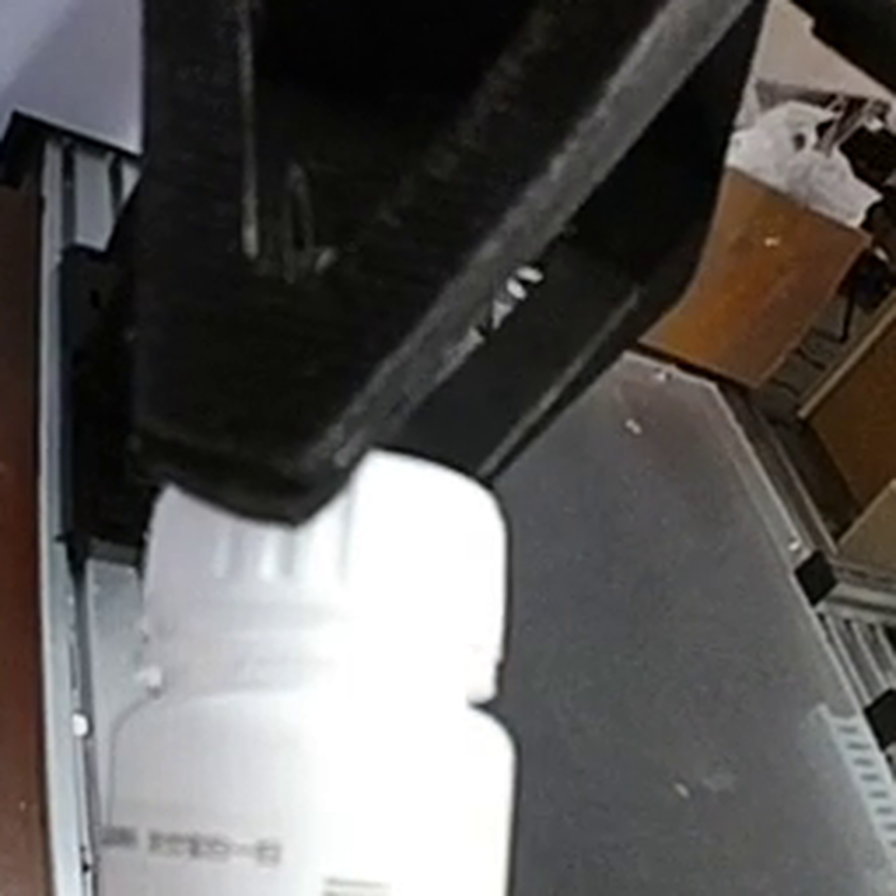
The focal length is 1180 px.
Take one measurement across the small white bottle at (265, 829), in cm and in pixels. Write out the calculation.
Physical size ≈ 2.9 cm
Endpoints: (108, 821), (510, 843)
Size in the image = √((510 − 108)² + (843 − 821)²) = 403 px
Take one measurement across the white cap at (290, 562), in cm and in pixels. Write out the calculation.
Physical size ≈ 2.8 cm
Endpoints: (147, 547), (506, 585)
Size in the image = √((506 − 147)² + (585 − 547)²) = 361 px
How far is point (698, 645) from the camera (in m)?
0.608
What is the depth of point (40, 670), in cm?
41.0
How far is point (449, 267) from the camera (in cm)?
8.5
